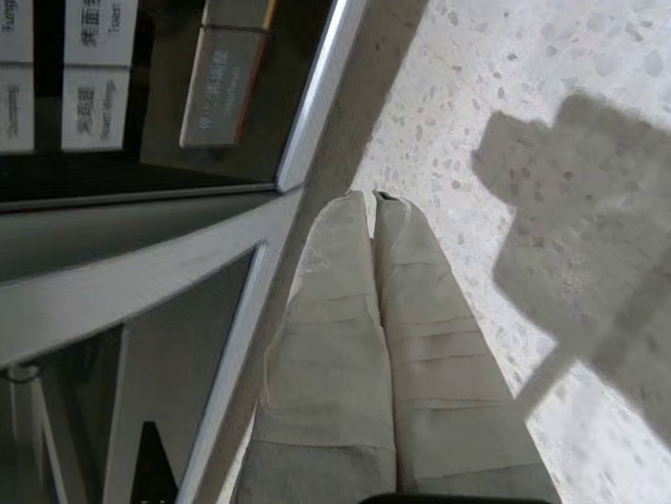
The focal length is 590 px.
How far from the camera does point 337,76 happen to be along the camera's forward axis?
0.510 ft

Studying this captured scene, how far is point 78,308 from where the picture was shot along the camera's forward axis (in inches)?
5.47

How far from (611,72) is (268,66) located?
7.7cm

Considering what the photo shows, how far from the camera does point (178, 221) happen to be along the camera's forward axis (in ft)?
0.511

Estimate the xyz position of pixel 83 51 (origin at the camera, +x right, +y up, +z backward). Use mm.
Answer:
(-52, 42, -119)

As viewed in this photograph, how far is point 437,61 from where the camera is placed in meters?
0.156

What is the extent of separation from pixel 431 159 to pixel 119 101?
0.269 feet

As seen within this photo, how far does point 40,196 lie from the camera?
0.138m

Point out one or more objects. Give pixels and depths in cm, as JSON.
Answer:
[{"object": "keypad panel", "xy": [1, 53], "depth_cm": 11.1}]

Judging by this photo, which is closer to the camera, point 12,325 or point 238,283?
point 12,325

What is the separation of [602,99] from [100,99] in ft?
0.351

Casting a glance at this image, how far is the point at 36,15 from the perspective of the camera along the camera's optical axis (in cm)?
10.9

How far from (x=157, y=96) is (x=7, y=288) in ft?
0.177

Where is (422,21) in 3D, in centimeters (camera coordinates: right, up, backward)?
(2.3, 6.2, -15.8)

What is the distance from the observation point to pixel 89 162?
0.139m

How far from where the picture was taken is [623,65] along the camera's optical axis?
11.6 cm

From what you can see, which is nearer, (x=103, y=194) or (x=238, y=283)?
(x=103, y=194)
